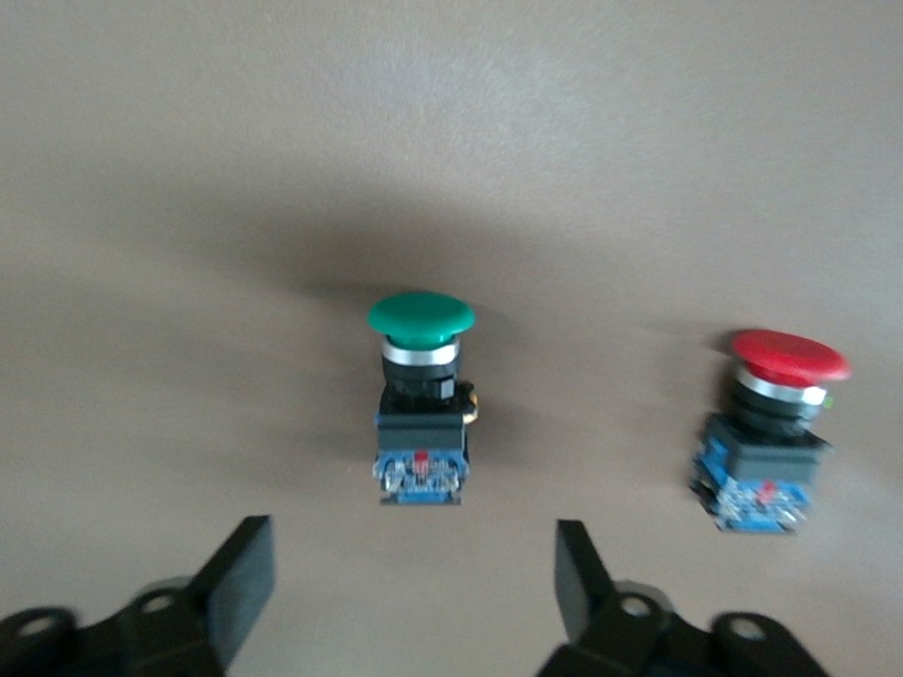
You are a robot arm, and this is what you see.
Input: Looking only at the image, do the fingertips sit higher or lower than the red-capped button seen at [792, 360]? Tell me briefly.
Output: The fingertips are lower in the image.
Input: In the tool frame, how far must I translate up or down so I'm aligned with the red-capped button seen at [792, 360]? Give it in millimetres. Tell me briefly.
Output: Shift 48 millimetres up.
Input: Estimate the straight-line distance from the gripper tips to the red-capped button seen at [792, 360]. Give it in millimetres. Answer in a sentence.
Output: From the fingertips, the distance to the red-capped button seen at [792, 360] comes to 149 millimetres.
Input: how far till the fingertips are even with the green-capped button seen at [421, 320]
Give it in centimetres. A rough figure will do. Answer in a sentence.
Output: Along the gripper's pointing direction, the green-capped button seen at [421, 320] lies ahead of the fingertips by 4 centimetres.
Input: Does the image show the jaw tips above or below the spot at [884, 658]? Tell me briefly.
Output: The jaw tips appear above the spot at [884, 658] in the image.
